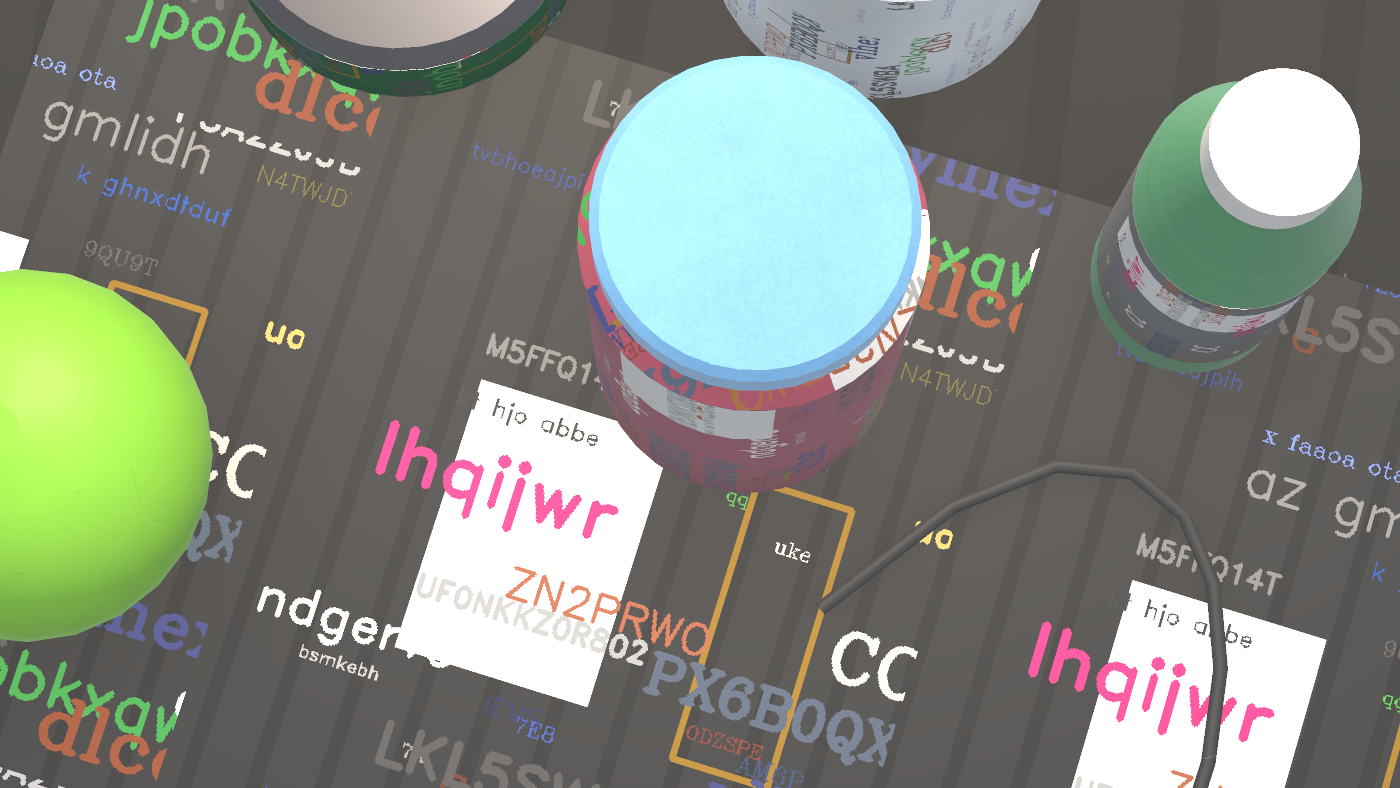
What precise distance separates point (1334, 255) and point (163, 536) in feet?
0.855

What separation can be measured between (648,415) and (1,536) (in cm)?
14.1

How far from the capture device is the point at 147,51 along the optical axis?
2.842ft

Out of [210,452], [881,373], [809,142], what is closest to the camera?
[809,142]

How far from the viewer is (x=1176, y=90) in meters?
0.865

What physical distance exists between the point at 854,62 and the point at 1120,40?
77mm

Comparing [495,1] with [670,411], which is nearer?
[670,411]

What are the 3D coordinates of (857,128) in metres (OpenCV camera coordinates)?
(0.031, -0.052, 0.706)

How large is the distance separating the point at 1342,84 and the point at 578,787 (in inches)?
9.72

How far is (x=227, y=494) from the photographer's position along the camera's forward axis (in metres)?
0.850

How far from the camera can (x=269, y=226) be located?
33.84 inches

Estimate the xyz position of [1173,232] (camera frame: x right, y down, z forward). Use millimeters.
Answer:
(98, -34, 751)

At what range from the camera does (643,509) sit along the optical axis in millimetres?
849

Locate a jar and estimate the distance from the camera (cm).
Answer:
(751, 270), 70.2 cm

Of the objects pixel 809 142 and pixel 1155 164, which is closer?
pixel 809 142

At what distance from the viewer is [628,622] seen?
0.845 meters

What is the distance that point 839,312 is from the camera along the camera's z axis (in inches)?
27.59

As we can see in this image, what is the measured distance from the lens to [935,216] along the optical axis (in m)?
0.860
